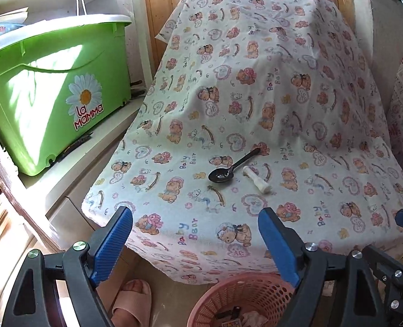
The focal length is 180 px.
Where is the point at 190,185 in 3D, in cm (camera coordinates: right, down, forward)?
(-1.5, 3.1, 25.0)

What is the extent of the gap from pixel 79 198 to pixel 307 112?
46.3 cm

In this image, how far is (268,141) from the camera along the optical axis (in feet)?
0.989

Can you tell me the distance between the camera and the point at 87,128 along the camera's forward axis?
1.174 ft

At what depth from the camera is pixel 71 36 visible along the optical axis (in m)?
0.219

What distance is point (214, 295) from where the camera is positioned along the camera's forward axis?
1.033 feet

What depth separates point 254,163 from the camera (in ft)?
0.910

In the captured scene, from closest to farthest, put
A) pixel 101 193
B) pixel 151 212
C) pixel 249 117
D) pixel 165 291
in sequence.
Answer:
pixel 151 212 < pixel 101 193 < pixel 249 117 < pixel 165 291

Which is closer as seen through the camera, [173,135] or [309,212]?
[309,212]

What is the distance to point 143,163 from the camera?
295 millimetres

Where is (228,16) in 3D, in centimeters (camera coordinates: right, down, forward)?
(6.5, -33.2, 30.7)

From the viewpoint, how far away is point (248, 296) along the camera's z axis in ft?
1.280

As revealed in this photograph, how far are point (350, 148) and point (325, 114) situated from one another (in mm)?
99

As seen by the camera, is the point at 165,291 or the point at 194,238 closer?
the point at 194,238

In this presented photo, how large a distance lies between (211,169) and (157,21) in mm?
626

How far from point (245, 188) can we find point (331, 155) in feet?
0.630

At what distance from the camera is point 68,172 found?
0.869ft
